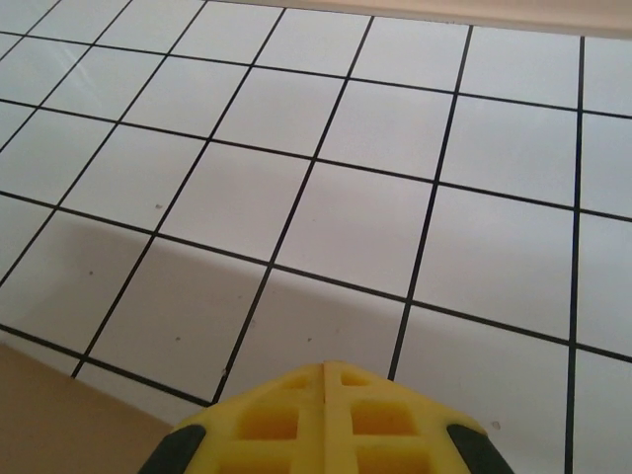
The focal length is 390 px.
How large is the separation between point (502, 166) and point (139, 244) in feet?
0.945

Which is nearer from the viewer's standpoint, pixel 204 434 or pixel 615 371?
pixel 204 434

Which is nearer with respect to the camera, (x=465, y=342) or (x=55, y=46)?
(x=465, y=342)

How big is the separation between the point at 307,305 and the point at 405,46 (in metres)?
0.276

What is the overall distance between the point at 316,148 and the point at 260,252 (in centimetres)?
10.4

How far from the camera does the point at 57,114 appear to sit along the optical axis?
387mm

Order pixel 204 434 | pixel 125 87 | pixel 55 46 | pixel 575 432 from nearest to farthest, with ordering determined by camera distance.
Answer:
pixel 204 434, pixel 575 432, pixel 125 87, pixel 55 46

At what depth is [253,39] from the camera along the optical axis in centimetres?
41.0

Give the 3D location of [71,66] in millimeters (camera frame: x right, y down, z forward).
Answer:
(-267, -191, 423)

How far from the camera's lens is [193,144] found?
34.7 centimetres

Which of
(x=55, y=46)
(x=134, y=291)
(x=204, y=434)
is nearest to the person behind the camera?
(x=204, y=434)

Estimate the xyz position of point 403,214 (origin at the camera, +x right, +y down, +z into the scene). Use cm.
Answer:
(6.5, -2.0, 29.0)

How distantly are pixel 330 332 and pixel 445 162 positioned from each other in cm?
16.3

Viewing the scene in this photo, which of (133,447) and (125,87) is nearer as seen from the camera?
(133,447)

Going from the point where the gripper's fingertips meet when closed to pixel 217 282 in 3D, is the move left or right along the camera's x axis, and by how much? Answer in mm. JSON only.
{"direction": "left", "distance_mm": 72}

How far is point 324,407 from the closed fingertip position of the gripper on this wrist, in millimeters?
25

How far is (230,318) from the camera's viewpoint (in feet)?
0.873

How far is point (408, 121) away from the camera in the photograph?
0.333m

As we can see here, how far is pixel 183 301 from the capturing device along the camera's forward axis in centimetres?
27.6

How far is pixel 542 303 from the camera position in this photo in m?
0.248

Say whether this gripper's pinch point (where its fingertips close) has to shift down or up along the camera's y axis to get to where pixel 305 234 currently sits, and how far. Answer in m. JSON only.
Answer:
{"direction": "up", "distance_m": 0.039}

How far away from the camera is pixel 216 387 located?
0.245 m

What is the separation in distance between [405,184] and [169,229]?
7.40 inches

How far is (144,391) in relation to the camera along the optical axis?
0.249 meters

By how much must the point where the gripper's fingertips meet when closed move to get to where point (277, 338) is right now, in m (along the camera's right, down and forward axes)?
(-0.027, 0.029, 0.163)

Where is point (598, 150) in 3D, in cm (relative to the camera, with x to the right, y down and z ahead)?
(21.9, -7.0, 29.9)

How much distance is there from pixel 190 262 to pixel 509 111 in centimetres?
28.8
